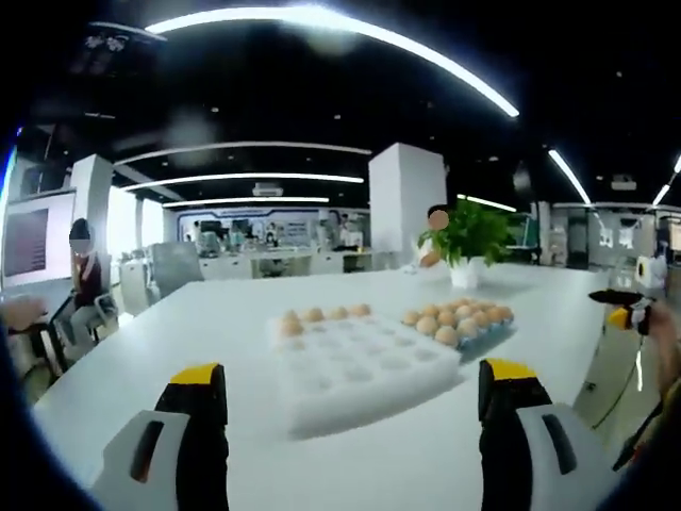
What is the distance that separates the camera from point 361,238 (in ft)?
13.192

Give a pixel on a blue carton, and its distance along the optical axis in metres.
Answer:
(474, 332), 0.325 metres

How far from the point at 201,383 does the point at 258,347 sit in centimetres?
33.5

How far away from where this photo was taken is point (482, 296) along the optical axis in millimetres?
670

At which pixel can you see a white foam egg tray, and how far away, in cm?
(362,367), 27.4 cm

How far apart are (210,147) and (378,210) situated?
10.861 feet

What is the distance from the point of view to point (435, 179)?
11.909 feet

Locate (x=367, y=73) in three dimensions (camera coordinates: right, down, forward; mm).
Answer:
(232, -2151, 1947)

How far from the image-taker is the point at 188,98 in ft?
5.687

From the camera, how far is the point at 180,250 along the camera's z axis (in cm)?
172.8

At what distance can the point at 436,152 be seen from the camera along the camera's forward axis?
12.095 feet

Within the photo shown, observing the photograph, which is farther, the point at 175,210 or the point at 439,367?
the point at 175,210

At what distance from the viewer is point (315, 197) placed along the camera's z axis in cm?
577.4

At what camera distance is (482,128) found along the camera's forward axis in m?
2.714

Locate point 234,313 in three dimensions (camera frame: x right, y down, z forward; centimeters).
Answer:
(-30.9, 14.6, 55.2)

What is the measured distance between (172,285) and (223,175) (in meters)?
3.730

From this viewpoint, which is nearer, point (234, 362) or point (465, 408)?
point (465, 408)

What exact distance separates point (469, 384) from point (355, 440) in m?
0.172

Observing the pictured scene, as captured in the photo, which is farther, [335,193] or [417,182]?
[335,193]
